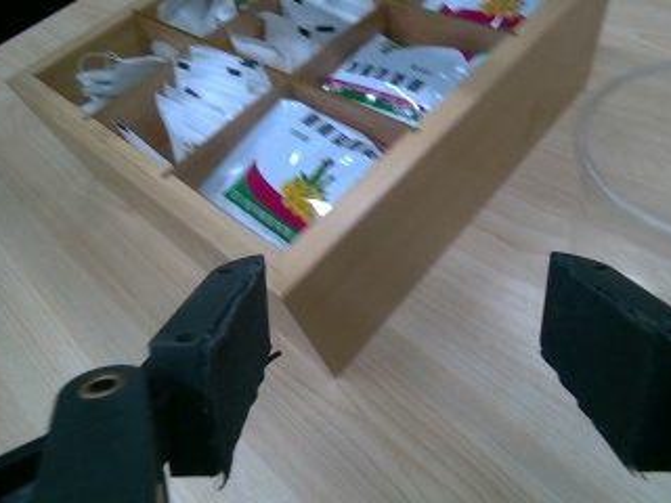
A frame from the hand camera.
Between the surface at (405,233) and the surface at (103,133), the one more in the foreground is the surface at (405,233).
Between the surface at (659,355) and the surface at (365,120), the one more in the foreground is the surface at (659,355).
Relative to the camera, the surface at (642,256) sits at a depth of 19.8cm.
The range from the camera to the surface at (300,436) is 18.9cm.
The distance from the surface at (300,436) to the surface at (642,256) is 17.1cm.
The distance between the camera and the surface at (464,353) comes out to 19.2cm.
